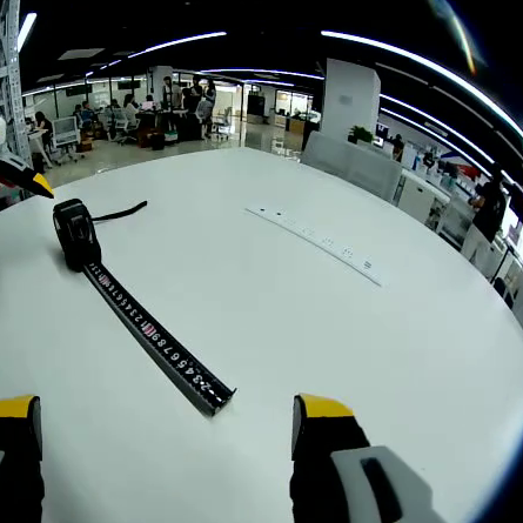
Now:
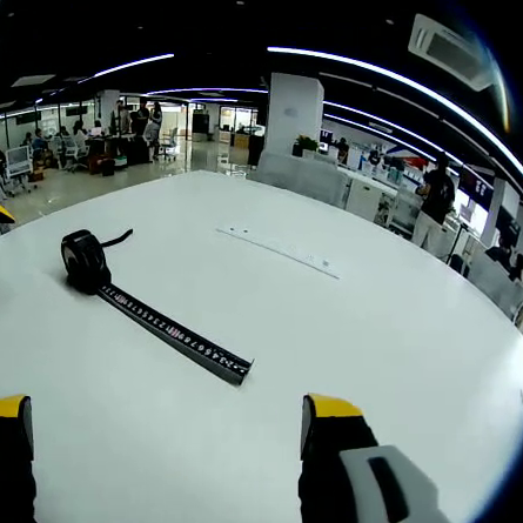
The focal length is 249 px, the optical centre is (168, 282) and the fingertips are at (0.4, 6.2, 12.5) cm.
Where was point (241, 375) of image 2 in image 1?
[216, 404]
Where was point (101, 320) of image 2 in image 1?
[78, 302]
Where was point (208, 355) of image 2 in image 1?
[181, 369]
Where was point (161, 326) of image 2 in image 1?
[137, 319]
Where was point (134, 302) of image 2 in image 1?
[116, 286]
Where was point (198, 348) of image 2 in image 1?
[171, 357]
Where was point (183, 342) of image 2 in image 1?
[156, 345]
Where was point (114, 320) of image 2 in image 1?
[91, 304]
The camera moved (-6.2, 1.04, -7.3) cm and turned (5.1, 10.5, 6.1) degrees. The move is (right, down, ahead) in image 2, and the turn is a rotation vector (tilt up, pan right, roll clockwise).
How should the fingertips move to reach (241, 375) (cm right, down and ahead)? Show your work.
Same point in image 1: (216, 404)
Lens distortion: significant, but it mostly cancels in the depth
With the camera's turn undone = (216, 404) rotated by (-5.1, -10.5, -6.1) degrees = (185, 426)
Disparity in x = 185 - 241 = -56 px
Pixels from centre = 185 - 168 = 17 px
Depth = (focal length * move right - pixels from centre * move ahead) / disparity = (249 * (-6.2) - 17 * (-7.3)) / (-56) = (-1543.8 - (-124.1)) / (-56) = -1419.7 / (-56) = 25.4 cm
Right of the camera ~ 8.0 cm
Down from the camera ~ 10.3 cm
Offset = (right, down, depth) - fingertips = (8.0, 10.3, 25.4) - (0.4, 6.2, 12.5) = (7.6, 4.1, 12.9) cm
Between the fingers? no
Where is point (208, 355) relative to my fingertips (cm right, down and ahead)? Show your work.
Same point in image 1: (181, 369)
Lens distortion: small
With the camera's turn undone = (181, 369) rotated by (-5.1, -10.5, -6.1) degrees = (146, 396)
Disparity in x = 146 - 208 = -62 px
Pixels from centre = 146 - 168 = -22 px
Depth = (focal length * move right - pixels from centre * move ahead) / disparity = (249 * (-6.2) - (-22) * (-7.3)) / (-62) = (-1543.8 - 160.6) / (-62) = -1704.4 / (-62) = 27.5 cm
Right of the camera ~ 4.6 cm
Down from the camera ~ 8.4 cm
Offset = (right, down, depth) - fingertips = (4.6, 8.4, 27.5) - (0.4, 6.2, 12.5) = (4.2, 2.2, 15.0) cm
Between the fingers? no
